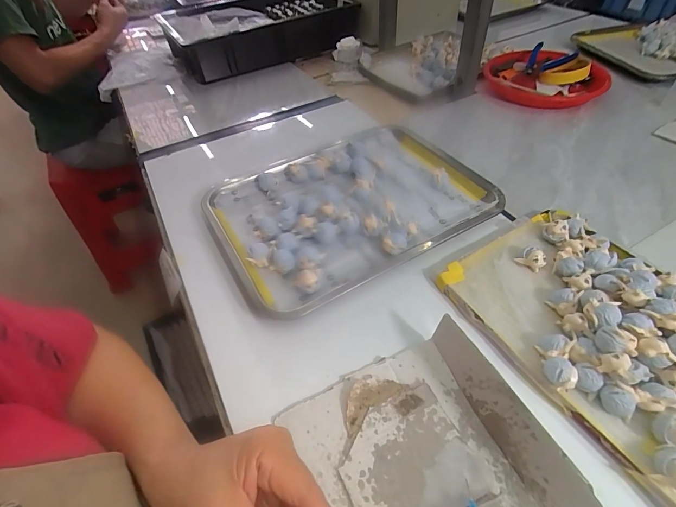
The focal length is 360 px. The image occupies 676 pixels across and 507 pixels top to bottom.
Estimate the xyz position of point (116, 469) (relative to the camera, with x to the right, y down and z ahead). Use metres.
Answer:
(-0.138, 0.135, 0.222)

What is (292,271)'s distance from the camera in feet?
1.346

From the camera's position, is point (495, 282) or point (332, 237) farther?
point (332, 237)

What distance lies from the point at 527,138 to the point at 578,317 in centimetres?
37.7

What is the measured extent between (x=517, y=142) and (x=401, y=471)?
1.764 ft

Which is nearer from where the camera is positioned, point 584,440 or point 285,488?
point 285,488

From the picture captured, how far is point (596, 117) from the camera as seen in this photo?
64.1 cm

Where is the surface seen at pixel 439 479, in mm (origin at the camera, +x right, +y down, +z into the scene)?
(78, 174, 274)

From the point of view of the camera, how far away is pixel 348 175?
1.773 feet

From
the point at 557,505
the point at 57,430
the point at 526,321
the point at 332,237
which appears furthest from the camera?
the point at 332,237

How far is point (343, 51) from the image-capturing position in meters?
0.852

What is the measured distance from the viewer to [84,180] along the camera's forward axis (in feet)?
3.866

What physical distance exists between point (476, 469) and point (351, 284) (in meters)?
0.195

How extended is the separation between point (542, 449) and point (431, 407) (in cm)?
8.5

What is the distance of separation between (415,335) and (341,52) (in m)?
0.764

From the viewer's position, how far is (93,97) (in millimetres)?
1013

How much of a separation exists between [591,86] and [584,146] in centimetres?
19.6

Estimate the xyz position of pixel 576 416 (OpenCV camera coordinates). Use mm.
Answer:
(199, 136, 297)

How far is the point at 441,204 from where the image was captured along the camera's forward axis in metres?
0.492

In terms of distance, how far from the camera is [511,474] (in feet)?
0.901

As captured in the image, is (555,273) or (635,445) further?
(555,273)

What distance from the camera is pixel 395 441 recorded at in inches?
11.55

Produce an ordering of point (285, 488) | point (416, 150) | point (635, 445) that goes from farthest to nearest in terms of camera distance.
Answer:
point (416, 150), point (635, 445), point (285, 488)
